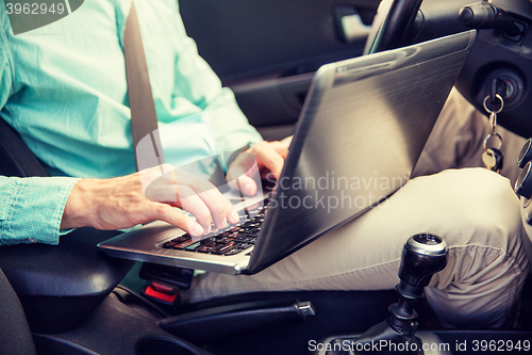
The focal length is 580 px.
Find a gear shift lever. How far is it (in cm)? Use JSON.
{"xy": [410, 293], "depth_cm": 60.1}
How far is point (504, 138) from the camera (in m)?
0.876
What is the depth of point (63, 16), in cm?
83.0
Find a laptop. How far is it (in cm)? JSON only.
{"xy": [325, 162], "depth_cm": 54.8}
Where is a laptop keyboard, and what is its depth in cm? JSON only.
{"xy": [225, 236], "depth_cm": 69.1}
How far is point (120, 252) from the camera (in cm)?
66.4
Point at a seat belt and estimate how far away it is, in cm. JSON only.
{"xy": [140, 129], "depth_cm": 86.8}
